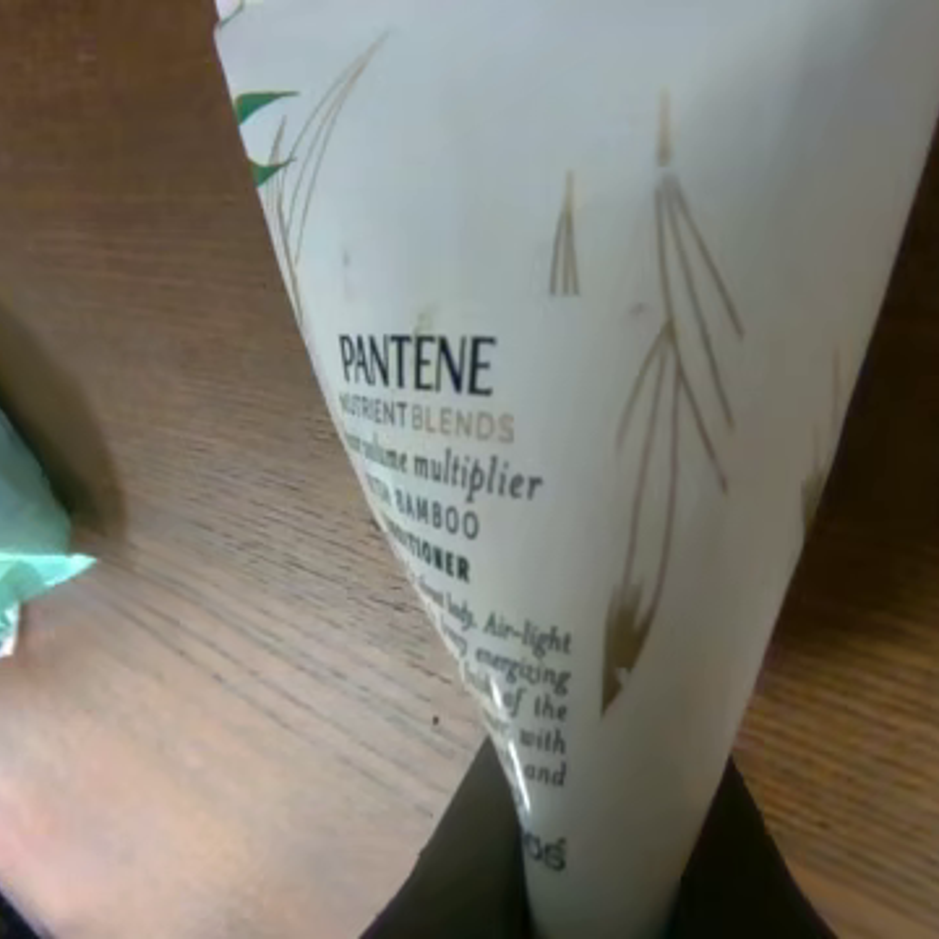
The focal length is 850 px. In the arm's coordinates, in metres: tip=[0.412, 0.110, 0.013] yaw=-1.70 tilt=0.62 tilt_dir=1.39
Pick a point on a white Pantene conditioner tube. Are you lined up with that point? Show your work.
White Pantene conditioner tube: pixel (588, 183)
Spot straight below the gripper: (691, 674)
Offset right in the image ~ 0.009 m (measured parallel to the ground, though from here the point appears left of the landing spot)
Offset up in the image ~ 0.065 m
Image right, in the arm's axes = (cos(yaw), sin(yaw)) = (cos(-1.70), sin(-1.70)) = (-0.129, -0.992)
Image up, in the arm's axes = (-sin(yaw), cos(yaw)) = (0.992, -0.129)
Move = offset right * image right + offset up * image up = 0.009 * (-0.129, -0.992) + 0.065 * (0.992, -0.129) = (0.063, -0.017) m
New position = tip + move = (0.412, 0.110) + (0.063, -0.017) = (0.475, 0.093) m
Distance to move = sqrt(0.063**2 + (-0.017)**2) = 0.065 m
Lined up (within 0.02 m)? 0.065 >= 0.02, so no
